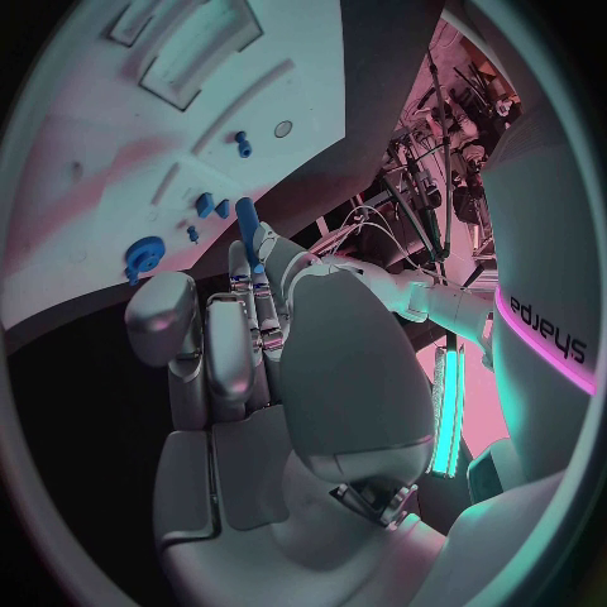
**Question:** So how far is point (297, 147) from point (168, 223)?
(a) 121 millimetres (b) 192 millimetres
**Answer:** b

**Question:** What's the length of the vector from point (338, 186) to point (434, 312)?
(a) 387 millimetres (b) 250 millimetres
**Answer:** a

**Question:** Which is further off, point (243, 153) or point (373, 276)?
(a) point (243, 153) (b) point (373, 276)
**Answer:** b

